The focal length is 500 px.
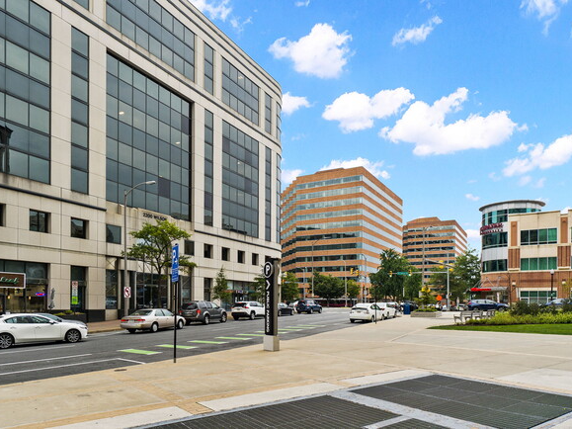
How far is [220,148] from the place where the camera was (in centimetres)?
5627

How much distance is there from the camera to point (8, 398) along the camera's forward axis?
30.3ft

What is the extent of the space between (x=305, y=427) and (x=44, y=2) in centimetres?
3711

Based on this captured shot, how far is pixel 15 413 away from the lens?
26.3ft

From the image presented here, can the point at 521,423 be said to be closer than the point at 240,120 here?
Yes

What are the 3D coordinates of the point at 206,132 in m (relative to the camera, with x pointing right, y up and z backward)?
(-8.51, 8.76, -54.00)

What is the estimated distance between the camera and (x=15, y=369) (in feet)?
46.2

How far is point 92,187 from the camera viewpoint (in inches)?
1502

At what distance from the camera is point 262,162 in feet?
217

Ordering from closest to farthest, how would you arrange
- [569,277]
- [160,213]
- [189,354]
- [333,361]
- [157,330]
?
[333,361] < [189,354] < [157,330] < [160,213] < [569,277]

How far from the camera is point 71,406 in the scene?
842 centimetres

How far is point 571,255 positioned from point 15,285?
6992 centimetres

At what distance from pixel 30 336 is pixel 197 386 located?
14429 mm

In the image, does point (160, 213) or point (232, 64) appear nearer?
point (160, 213)

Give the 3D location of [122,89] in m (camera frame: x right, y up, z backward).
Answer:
(-13.86, 10.62, -42.58)

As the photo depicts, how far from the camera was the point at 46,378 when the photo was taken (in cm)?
1223

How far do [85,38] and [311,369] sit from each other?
3493cm

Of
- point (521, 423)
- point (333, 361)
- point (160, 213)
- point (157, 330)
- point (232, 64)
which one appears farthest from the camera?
point (232, 64)

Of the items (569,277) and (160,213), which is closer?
(160,213)

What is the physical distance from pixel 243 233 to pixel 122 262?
865 inches

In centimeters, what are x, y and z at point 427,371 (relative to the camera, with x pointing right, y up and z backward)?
(341, -378, -1221)

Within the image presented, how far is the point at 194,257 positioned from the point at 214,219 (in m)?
5.59

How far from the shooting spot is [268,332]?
16.9 meters
